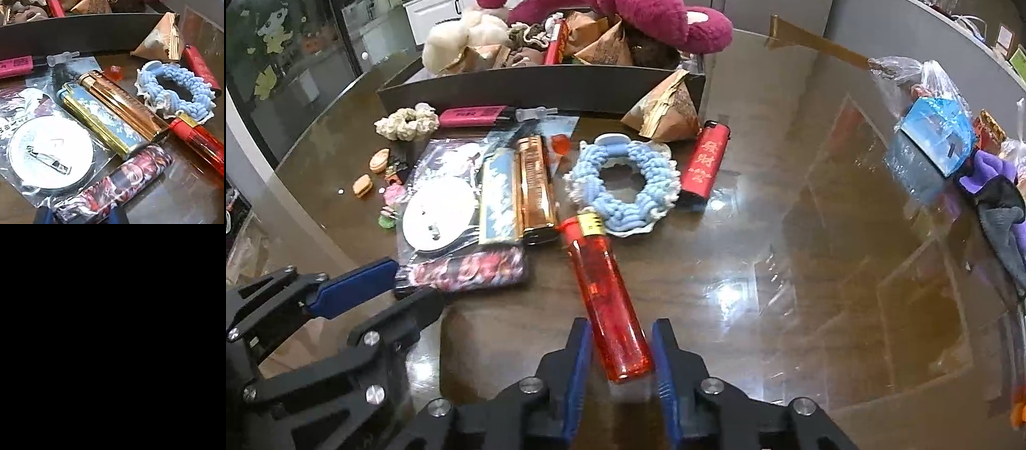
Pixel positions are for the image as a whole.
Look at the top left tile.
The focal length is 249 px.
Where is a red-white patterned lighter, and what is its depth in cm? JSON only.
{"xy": [116, 184], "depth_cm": 13.5}
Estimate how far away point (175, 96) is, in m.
0.17
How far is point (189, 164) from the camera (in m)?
0.16
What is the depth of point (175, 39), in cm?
19.6
